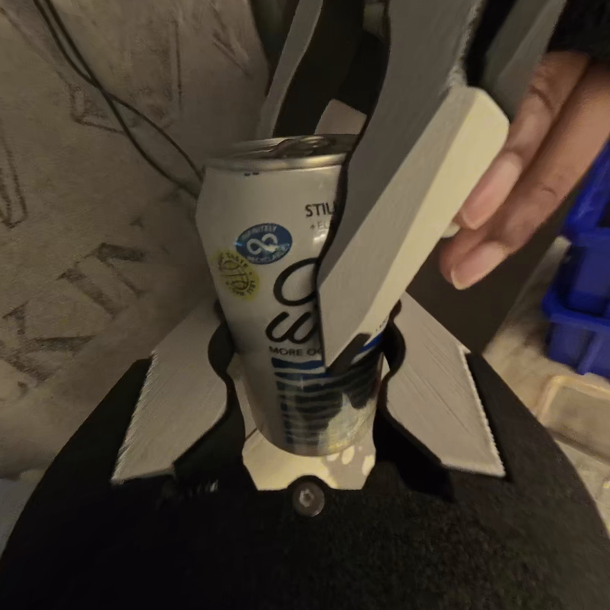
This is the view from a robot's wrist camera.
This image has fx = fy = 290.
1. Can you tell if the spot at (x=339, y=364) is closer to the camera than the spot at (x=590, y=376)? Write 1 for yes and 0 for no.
1
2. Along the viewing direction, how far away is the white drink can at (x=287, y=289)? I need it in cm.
7.4 centimeters.
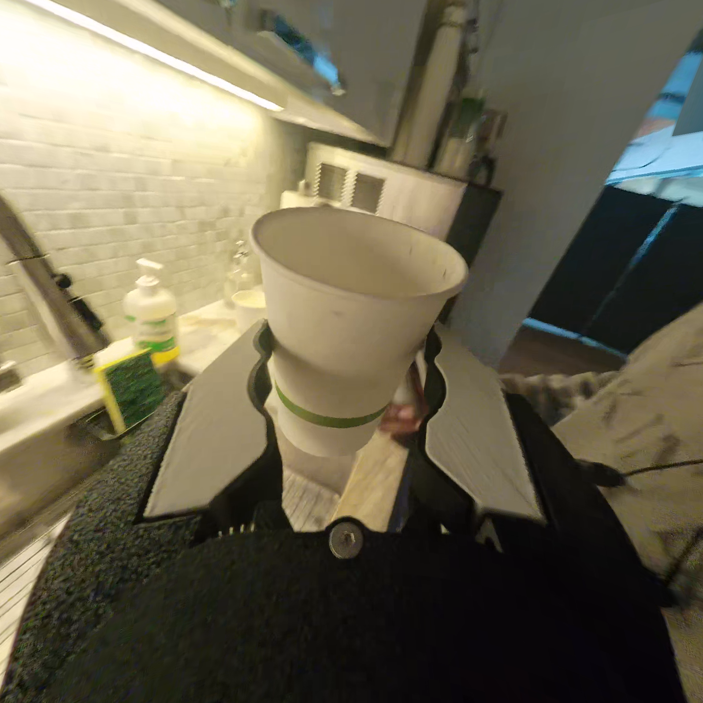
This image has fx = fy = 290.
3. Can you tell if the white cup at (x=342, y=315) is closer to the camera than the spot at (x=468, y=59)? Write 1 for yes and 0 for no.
1
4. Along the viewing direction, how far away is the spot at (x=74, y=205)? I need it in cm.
45.6 centimeters.
